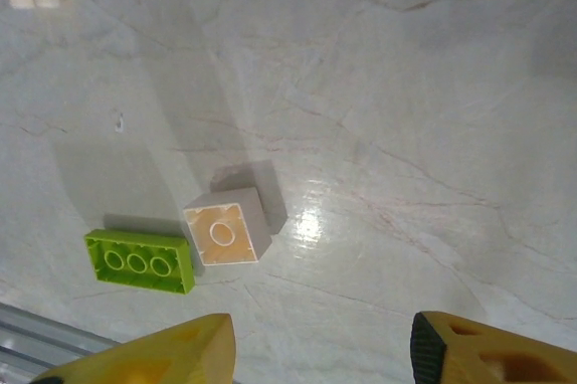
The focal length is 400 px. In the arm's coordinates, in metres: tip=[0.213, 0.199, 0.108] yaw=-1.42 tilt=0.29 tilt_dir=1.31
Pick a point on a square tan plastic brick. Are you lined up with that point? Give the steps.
Square tan plastic brick: pixel (227, 233)
Going straight down, the gripper lands at: (377, 191)
Gap right in the image ~ -0.067 m
Gap up in the image ~ -0.019 m
Image right, in the arm's axes = (cos(yaw), sin(yaw)) = (cos(-1.42), sin(-1.42)) = (0.150, -0.989)
Image up, in the arm's axes = (-sin(yaw), cos(yaw)) = (0.989, 0.150)
Move = gap right * image right + gap up * image up = -0.067 * (0.150, -0.989) + (-0.019) * (0.989, 0.150) = (-0.029, 0.063) m
New position = tip + move = (0.213, 0.199) + (-0.029, 0.063) = (0.184, 0.262) m
Length of the move = sqrt((-0.029)**2 + 0.063**2) = 0.069 m
Lined up (within 0.02 m)? 0.069 >= 0.02, so no
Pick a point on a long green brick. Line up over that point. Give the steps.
Long green brick: pixel (140, 261)
Going straight down, the gripper lands at: (377, 191)
Gap right in the image ~ -0.136 m
Gap up in the image ~ -0.054 m
Image right, in the arm's axes = (cos(yaw), sin(yaw)) = (cos(-1.42), sin(-1.42)) = (0.150, -0.989)
Image up, in the arm's axes = (-sin(yaw), cos(yaw)) = (0.989, 0.150)
Move = gap right * image right + gap up * image up = -0.136 * (0.150, -0.989) + (-0.054) * (0.989, 0.150) = (-0.074, 0.126) m
New position = tip + move = (0.213, 0.199) + (-0.074, 0.126) = (0.139, 0.325) m
Length of the move = sqrt((-0.074)**2 + 0.126**2) = 0.146 m
Lined up before moving (within 0.02 m)? 0.146 >= 0.02, so no
